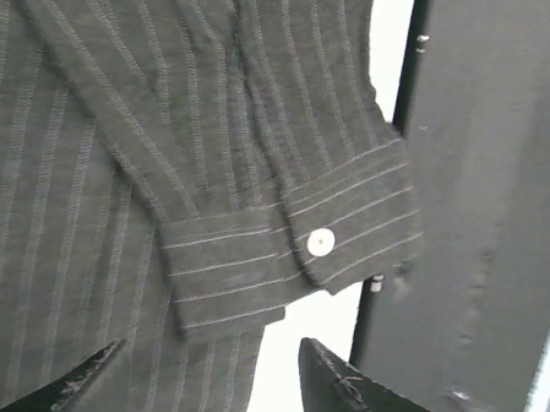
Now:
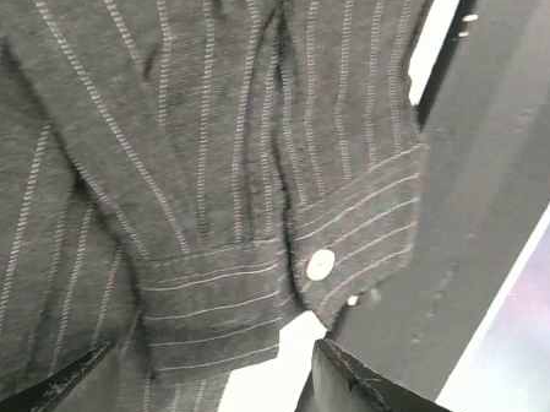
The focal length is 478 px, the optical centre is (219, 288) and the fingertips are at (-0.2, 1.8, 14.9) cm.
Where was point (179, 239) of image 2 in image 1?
[188, 204]
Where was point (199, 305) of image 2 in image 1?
[211, 262]
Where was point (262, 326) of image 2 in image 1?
[266, 285]
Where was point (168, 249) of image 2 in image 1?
[180, 211]
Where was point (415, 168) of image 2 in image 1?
[398, 160]
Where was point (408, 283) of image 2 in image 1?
[436, 275]
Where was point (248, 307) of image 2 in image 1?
[250, 265]
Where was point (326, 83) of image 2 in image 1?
[290, 91]
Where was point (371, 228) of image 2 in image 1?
[368, 215]
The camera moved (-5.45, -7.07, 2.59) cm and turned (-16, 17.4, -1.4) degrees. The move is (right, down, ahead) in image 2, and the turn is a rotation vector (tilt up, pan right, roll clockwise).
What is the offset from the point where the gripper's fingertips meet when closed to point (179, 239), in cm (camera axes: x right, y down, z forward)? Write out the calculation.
Same point in image 1: (188, 204)
Lens distortion: small
Corrected for the turn = (188, 204) rotated by (16, -17.4, 1.4) degrees = (27, 39)
Parallax in y = 39 − 239 = -200 px
Pixels from centre = 39 − 288 = -249 px
Depth = (focal length × move down − pixels from centre × move ahead) / parallax = (478 × (-7.07) − (-249) × 2.59) / (-200) = (-3379.46 − (-644.91)) / (-200) = -2734.55 / (-200) = 13.7 cm
Right of the camera = (x − centre x) × depth / focal length = (179 − 219) × 13.7 / 478 = -1.1 cm
Down from the camera = (y − centre y) × depth / focal length = (239 − 288) × 13.7 / 478 = -1.4 cm
From the fingertips = (right, down, depth) − fingertips = (-1.1, -1.4, 13.7) − (-0.2, 1.8, 14.9) = (-0.9, -3.2, -1.2) cm
Between the fingers? no
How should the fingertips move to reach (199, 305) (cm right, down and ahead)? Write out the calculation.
Same point in image 1: (211, 262)
Lens distortion: small
Corrected for the turn = (211, 262) rotated by (16, -17.4, 1.4) degrees = (57, 114)
Parallax in y = 114 − 305 = -191 px
Pixels from centre = 114 − 288 = -174 px
Depth = (focal length × move down − pixels from centre × move ahead) / parallax = (478 × (-7.07) − (-174) × 2.59) / (-191) = (-3379.46 − (-450.66)) / (-191) = -2928.8 / (-191) = 15.3 cm
Right of the camera = (x − centre x) × depth / focal length = (199 − 219) × 15.3 / 478 = -0.6 cm
Down from the camera = (y − centre y) × depth / focal length = (305 − 288) × 15.3 / 478 = 0.5 cm
From the fingertips = (right, down, depth) − fingertips = (-0.6, 0.5, 15.3) − (-0.2, 1.8, 14.9) = (-0.4, -1.3, 0.4) cm
Between the fingers? maybe
